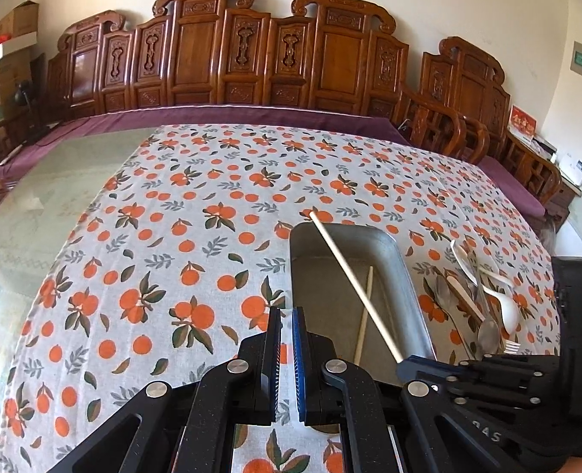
<question>is there an orange-print tablecloth here
(Y/N)</question>
<answer>Y</answer>
<question>Can you see the tray? (Y/N)</question>
<answer>Y</answer>
